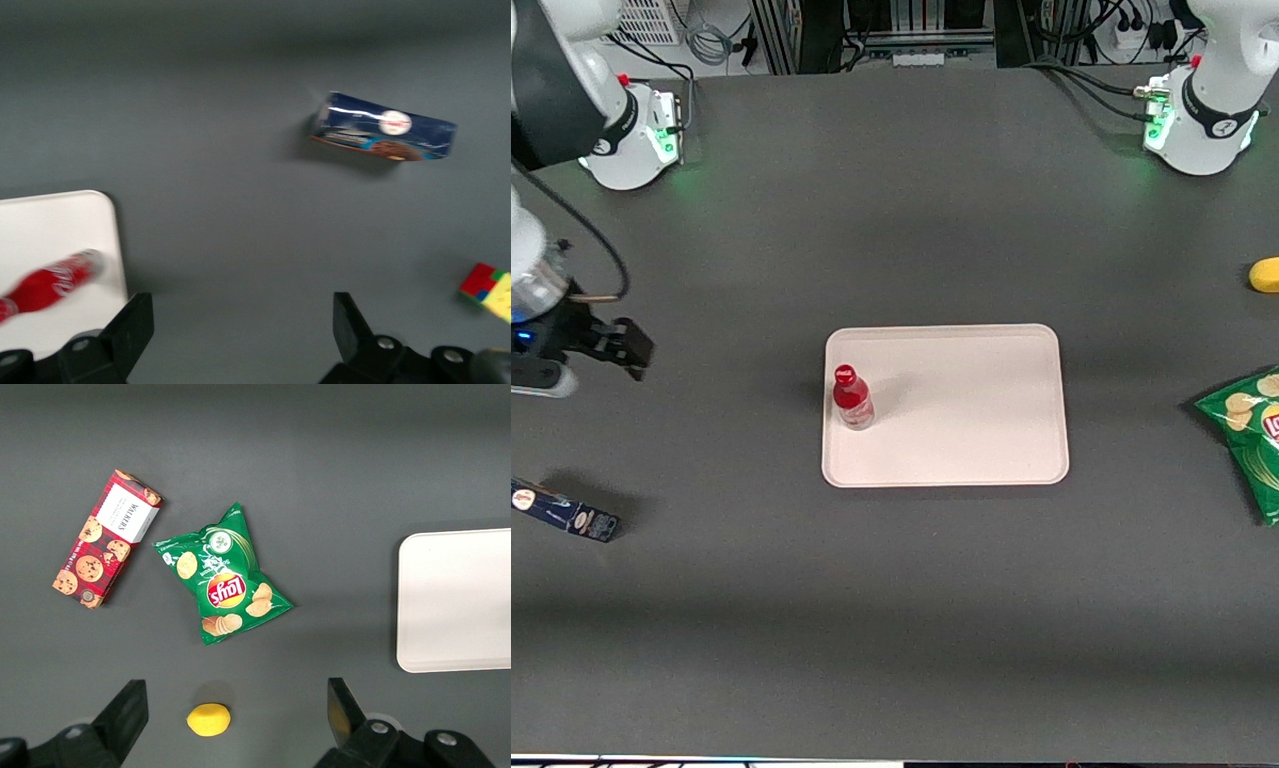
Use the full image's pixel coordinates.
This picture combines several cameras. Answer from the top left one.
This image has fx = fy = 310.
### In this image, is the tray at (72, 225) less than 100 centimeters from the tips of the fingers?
yes

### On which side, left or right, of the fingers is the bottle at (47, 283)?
Hmm, left.

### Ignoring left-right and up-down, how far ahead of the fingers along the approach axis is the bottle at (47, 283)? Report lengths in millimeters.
206 millimeters from the fingertips.

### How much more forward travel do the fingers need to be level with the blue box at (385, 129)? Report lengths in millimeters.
The blue box at (385, 129): 220 millimeters.

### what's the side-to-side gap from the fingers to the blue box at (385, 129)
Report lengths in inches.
Roughly 6.1 inches right for the blue box at (385, 129).

